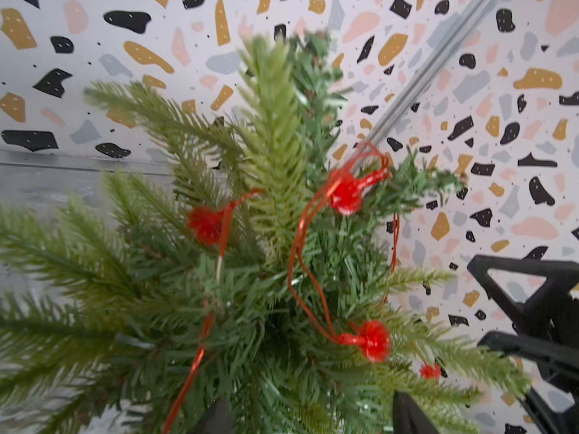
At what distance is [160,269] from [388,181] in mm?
113

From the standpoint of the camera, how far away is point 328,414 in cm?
14.2

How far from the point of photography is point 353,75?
61.9 cm

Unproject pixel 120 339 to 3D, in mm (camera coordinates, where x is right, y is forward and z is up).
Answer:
(-72, 130, -50)

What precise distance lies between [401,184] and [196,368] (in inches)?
4.41

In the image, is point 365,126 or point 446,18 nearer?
point 446,18

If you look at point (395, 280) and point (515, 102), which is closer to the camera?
point (395, 280)

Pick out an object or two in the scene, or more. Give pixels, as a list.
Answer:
- string lights (348,195)

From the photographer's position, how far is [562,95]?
1.668 feet

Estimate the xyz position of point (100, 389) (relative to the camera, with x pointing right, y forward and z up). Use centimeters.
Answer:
(-7.7, 12.3, -6.6)

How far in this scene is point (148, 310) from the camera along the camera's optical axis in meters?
0.139

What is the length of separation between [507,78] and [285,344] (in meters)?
0.684

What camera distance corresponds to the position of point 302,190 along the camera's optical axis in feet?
0.365

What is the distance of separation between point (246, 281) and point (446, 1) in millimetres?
680

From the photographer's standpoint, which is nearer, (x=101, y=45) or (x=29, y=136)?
(x=101, y=45)

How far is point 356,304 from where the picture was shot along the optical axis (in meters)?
0.147

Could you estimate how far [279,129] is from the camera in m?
0.089

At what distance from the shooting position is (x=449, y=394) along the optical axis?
198mm
